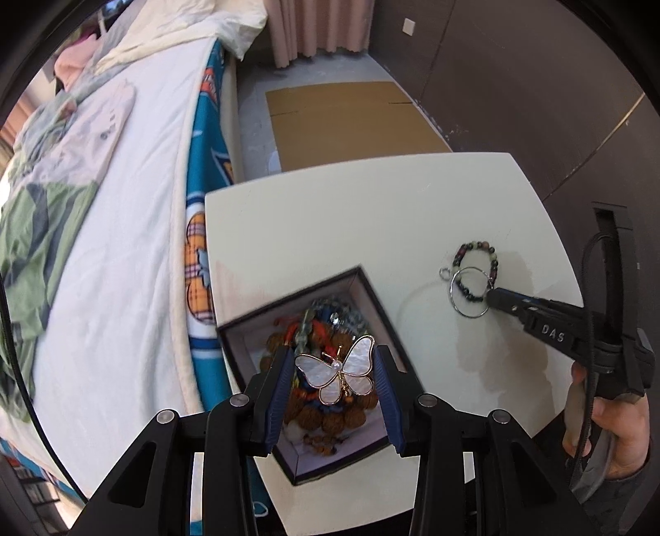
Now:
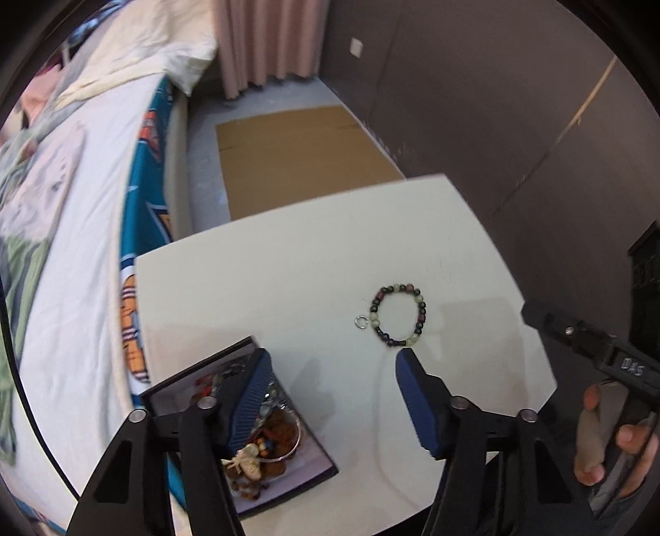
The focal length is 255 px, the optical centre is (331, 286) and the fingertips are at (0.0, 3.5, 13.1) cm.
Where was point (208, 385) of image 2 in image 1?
[291, 324]
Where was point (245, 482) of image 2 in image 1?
[320, 435]
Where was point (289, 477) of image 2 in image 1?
[366, 431]
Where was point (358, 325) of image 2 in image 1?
[443, 276]
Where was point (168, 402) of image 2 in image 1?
[240, 340]
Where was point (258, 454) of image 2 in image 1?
[341, 401]
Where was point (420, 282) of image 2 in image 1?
[493, 241]
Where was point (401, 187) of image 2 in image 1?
[468, 157]
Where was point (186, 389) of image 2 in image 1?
[261, 329]
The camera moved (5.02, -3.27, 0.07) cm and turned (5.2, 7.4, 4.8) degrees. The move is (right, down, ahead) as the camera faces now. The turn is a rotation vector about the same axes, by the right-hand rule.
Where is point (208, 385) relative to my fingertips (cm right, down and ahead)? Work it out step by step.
Match in image 1: (291, 324)
Lens distortion: too large to triangulate
Depth by eye ~ 17.3 cm
Right of the camera ~ -9.8 cm
Down from the camera ~ 7.8 cm
Offset = (right, down, depth) - fingertips = (-9.8, 7.8, 17.3) - (0.0, 3.5, 13.1) = (-9.8, 4.3, 4.2) cm
Between the fingers? no
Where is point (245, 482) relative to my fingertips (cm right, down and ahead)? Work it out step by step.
Match in image 1: (320, 435)
Lens distortion: too large to triangulate
Depth by eye ~ 15.3 cm
Right of the camera ~ -7.0 cm
Down from the camera ~ 16.0 cm
Offset = (right, down, depth) - fingertips = (-7.0, 16.0, 15.3) - (0.0, 3.5, 13.1) = (-7.0, 12.5, 2.2) cm
Between the fingers? no
